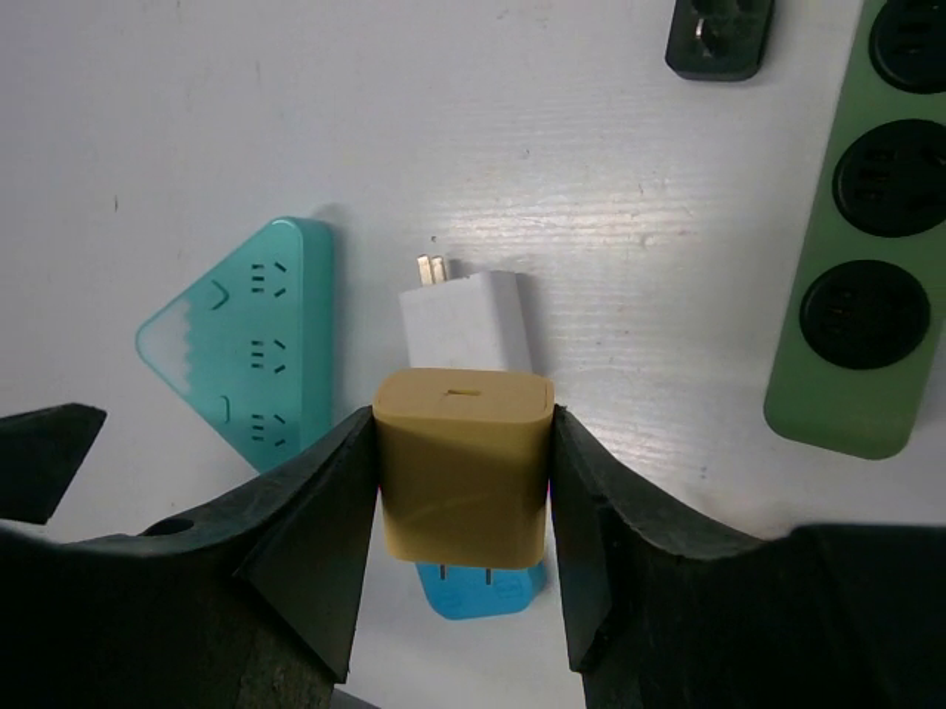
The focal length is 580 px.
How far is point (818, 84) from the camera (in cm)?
21.7
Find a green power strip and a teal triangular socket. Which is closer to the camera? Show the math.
Green power strip: at (862, 328), depth: about 19.2 cm
Teal triangular socket: at (241, 343), depth: about 32.2 cm
Depths: 19.2 < 32.2
Closer: green power strip
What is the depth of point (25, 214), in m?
0.48
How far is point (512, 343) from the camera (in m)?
0.26
